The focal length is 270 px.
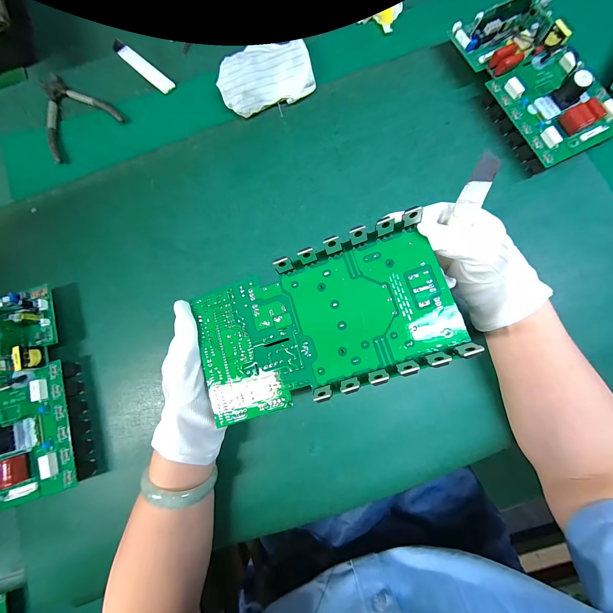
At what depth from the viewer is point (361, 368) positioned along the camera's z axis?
230 millimetres

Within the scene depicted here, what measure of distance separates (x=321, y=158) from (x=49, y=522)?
0.539 m

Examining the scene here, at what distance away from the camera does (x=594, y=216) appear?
34.1 cm

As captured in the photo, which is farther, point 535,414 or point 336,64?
point 336,64

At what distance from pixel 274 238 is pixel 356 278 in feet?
0.498

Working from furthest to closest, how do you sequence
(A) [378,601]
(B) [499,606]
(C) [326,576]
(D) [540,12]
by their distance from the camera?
(D) [540,12], (C) [326,576], (A) [378,601], (B) [499,606]

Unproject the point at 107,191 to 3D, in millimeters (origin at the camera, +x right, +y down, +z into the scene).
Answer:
(-273, -157, 369)

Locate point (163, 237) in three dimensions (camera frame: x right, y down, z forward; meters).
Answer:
(-0.191, -0.092, 0.359)

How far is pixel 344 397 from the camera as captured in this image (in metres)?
0.316

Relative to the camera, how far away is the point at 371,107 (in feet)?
1.228

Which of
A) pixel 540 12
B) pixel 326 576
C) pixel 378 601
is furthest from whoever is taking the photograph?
pixel 540 12

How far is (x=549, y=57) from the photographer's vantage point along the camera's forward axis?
34.1 centimetres

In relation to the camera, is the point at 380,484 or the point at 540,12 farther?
the point at 540,12

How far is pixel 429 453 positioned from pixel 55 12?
2.719ft

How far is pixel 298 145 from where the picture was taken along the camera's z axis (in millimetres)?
372

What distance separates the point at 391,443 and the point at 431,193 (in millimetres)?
313

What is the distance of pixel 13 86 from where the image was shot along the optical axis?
1.340ft

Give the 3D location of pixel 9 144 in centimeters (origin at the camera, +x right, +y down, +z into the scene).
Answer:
(-43.1, -23.6, 39.1)

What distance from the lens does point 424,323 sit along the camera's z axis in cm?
22.6

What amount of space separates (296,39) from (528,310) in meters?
0.429

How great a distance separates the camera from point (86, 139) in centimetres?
38.3

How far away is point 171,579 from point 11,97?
66.8 cm

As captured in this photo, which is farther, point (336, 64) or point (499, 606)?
point (336, 64)
